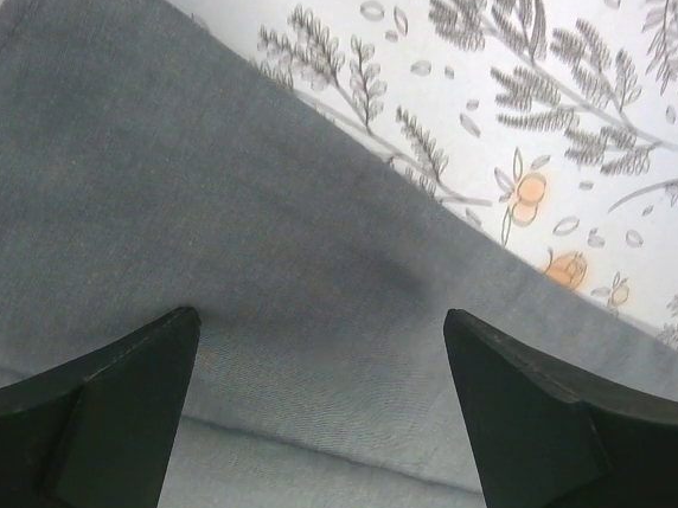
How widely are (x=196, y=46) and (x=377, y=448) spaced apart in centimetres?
15.5

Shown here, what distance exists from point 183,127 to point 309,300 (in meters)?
0.065

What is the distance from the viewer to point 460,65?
0.141m

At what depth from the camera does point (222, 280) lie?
0.471 feet

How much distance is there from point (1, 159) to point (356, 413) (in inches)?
5.54

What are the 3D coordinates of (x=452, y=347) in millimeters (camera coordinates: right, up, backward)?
(35, -29, -144)

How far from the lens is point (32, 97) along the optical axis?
11.8 cm

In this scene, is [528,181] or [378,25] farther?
[528,181]

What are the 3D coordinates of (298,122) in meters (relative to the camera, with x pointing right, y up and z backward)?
(-0.012, 0.038, -0.135)

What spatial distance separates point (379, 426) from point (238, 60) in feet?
0.454

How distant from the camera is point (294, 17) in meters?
0.126

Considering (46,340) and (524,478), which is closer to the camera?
(524,478)

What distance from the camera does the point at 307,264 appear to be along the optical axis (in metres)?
0.147

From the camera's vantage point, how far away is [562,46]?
0.146m

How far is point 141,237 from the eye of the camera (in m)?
0.135

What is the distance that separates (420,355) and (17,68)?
152 millimetres

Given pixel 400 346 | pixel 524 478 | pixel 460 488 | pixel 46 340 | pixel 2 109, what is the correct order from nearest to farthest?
pixel 524 478 < pixel 2 109 < pixel 46 340 < pixel 400 346 < pixel 460 488

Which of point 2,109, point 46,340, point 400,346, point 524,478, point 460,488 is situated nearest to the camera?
point 524,478

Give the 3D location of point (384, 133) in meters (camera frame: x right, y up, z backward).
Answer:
(0.014, 0.037, -0.142)

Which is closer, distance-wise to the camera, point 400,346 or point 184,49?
point 184,49

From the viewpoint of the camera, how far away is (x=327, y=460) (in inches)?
7.07

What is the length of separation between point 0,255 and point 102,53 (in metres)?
0.064

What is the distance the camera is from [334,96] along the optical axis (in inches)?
5.34
